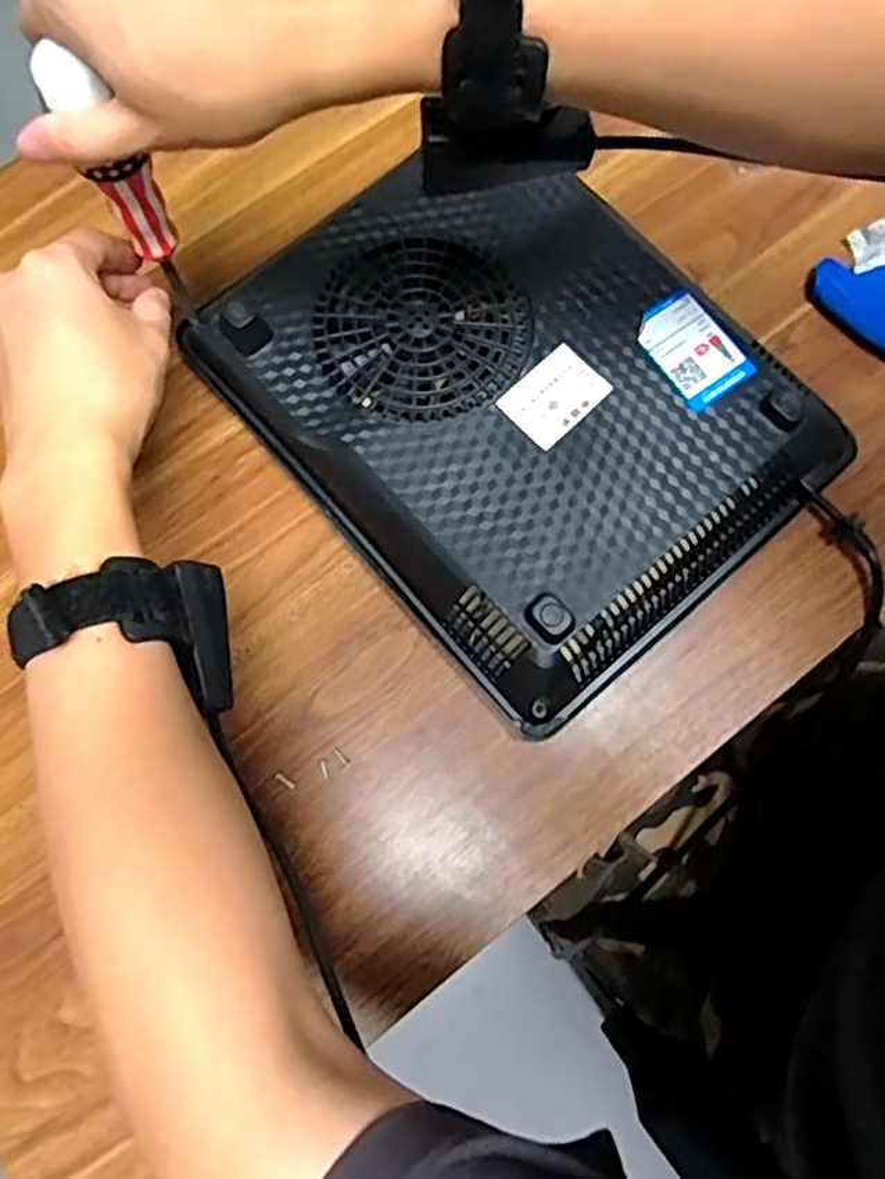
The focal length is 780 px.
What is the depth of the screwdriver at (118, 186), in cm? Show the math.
Opposite edges: (35, 43), (196, 315)
Physical size across the line of sight ≈ 15.7 cm
Size in the image = sqrt((196 - 35)^2 + (315 - 43)^2) = 316 px
Depth = focal length * physical size / size in the image = 780 * 15.7 / 316 = 38.8 cm
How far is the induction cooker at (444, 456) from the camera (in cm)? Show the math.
Opposite edges: (345, 203), (706, 598)
Physical size across the line of sight ≈ 31.7 cm
Size in the image = sqrt((706 - 345)^2 + (598 - 203)^2) = 535 px
Depth = focal length * physical size / size in the image = 780 * 31.7 / 535 = 46.2 cm
